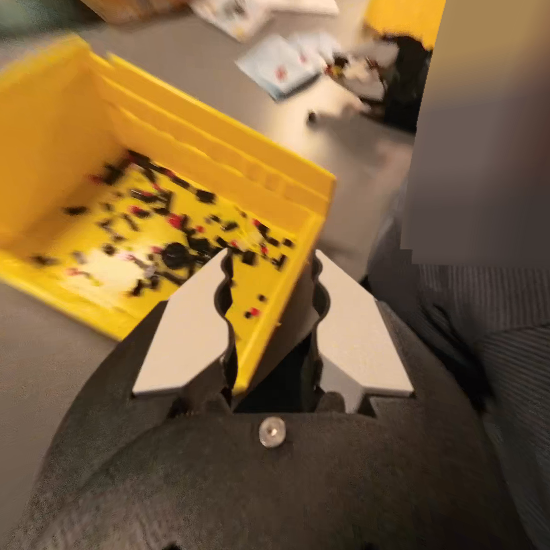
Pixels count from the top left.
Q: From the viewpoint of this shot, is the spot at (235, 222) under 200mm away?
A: no
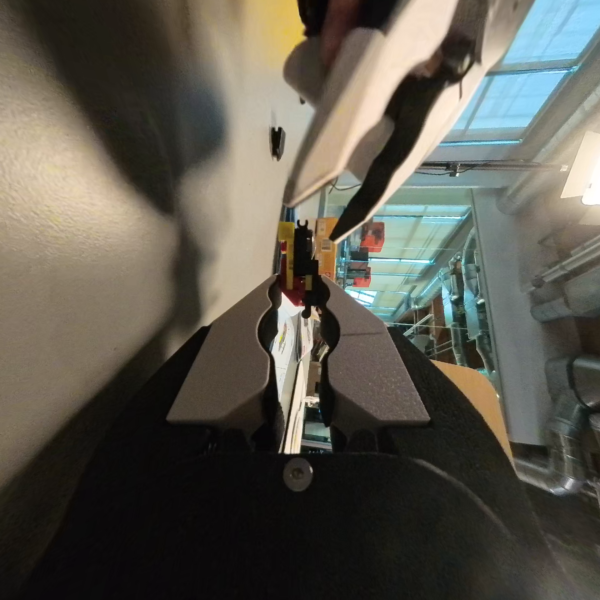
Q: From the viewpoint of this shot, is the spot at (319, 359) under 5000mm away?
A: yes
